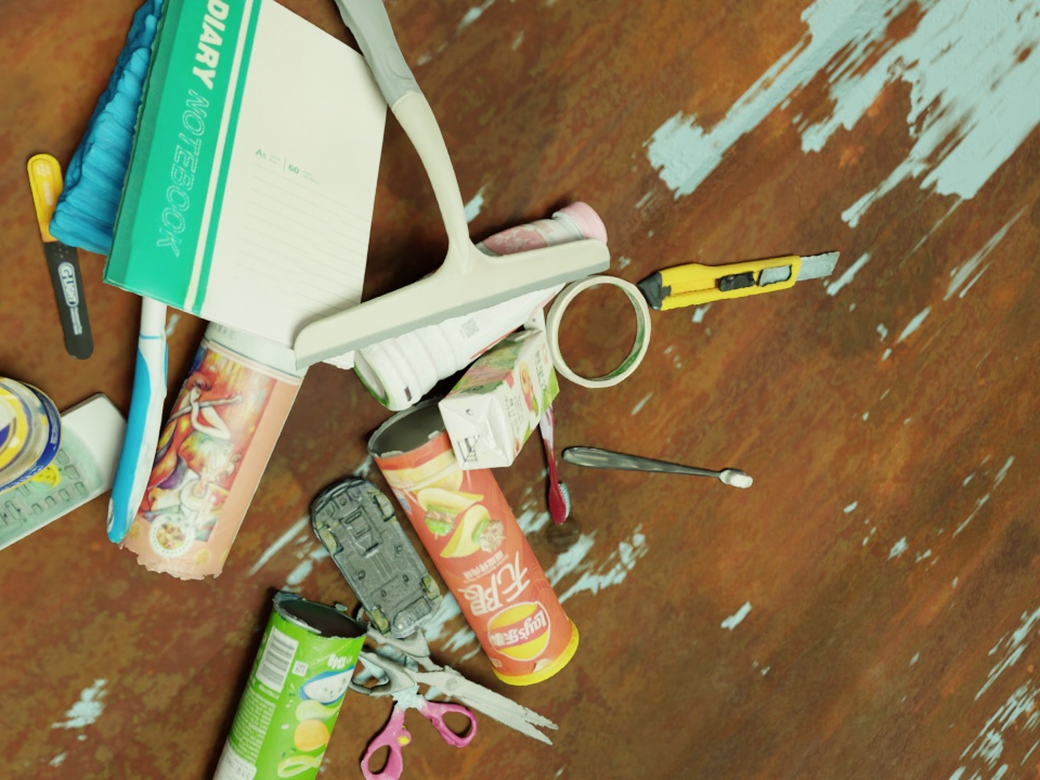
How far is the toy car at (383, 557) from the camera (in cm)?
70.5
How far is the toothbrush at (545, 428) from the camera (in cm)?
75.2
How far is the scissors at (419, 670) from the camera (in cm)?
73.2
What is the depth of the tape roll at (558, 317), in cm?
75.6
